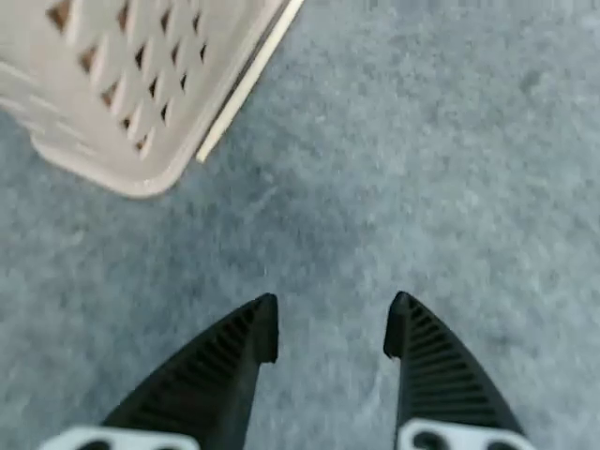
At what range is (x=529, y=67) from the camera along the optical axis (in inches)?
8.53

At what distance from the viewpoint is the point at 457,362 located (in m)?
0.096

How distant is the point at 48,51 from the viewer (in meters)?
0.103

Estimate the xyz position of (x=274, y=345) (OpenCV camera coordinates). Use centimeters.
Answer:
(-1.0, 3.4, 12.1)

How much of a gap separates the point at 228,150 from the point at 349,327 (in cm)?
9.4

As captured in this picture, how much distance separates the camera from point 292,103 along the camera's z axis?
200 millimetres

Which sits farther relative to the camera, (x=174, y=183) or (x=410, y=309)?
(x=174, y=183)

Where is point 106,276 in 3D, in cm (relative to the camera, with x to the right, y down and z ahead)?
(-8.1, 2.0, 16.9)

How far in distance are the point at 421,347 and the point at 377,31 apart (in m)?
0.173

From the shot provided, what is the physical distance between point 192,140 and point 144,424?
13.7cm

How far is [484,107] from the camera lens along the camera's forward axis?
0.207 meters

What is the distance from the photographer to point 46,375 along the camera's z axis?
0.156 metres

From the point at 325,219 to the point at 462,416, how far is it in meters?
0.112

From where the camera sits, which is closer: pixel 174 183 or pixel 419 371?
pixel 419 371

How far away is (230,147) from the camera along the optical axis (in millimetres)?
191

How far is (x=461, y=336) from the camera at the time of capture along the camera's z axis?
0.564 ft

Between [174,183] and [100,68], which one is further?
[174,183]

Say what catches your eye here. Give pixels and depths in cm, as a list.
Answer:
- basket (142,84): 14.1 cm
